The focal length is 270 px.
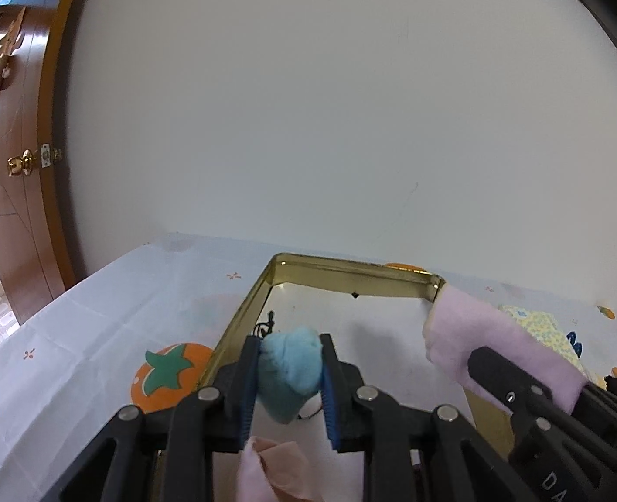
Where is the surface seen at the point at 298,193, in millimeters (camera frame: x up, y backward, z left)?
(90, -410, 15)

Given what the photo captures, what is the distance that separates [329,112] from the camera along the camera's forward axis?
352mm

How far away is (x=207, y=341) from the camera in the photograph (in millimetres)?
224

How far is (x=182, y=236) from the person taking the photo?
463 millimetres

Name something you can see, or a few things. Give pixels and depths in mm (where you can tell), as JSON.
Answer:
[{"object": "gold metal tray", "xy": [352, 275], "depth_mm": 292}, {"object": "towel", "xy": [500, 348]}, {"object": "light blue plush toy", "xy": [291, 379], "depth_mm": 97}, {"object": "wooden door", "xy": [15, 174]}, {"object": "tablecloth", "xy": [76, 371], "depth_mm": 154}]

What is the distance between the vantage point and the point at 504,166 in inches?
12.51

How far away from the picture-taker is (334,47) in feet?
1.016

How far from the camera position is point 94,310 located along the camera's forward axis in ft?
0.773

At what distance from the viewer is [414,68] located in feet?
0.979

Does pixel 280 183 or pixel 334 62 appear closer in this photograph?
pixel 334 62

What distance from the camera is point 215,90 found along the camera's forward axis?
1.192ft

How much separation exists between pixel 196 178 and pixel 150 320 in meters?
0.281

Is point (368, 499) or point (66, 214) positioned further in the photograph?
point (66, 214)

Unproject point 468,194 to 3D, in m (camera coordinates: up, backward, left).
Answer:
(0.091, -0.351, -0.244)

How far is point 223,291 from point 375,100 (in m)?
0.331

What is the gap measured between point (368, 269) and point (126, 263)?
35.4 cm

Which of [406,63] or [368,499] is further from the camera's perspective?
[406,63]

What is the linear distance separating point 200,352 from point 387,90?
0.396 meters
